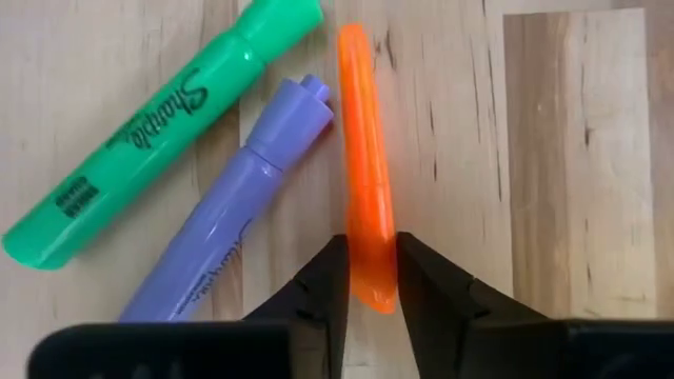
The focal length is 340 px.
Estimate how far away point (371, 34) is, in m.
0.107
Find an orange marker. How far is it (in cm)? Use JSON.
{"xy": [371, 231], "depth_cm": 10.4}
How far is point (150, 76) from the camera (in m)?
0.108
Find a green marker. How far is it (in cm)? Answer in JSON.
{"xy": [43, 241], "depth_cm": 9.9}
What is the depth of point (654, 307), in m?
0.101
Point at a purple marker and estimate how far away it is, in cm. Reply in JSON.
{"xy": [296, 116], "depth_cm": 10.2}
